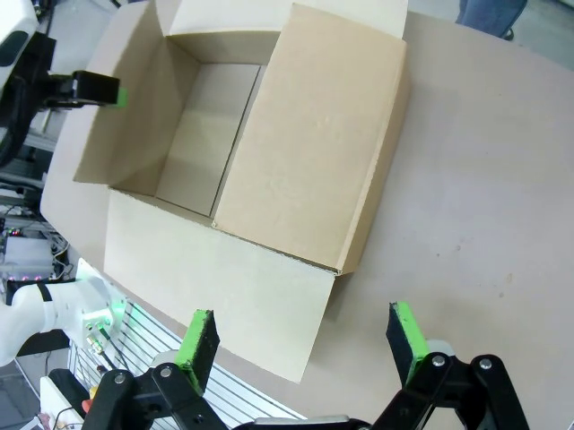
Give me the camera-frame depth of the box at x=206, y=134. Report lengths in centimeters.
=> 48.4 cm
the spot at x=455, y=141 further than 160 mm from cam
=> yes
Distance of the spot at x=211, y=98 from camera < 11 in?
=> no
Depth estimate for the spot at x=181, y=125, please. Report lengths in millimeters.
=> 507 mm
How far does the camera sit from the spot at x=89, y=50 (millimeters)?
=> 2153 mm
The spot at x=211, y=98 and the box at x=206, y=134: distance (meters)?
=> 0.062 m
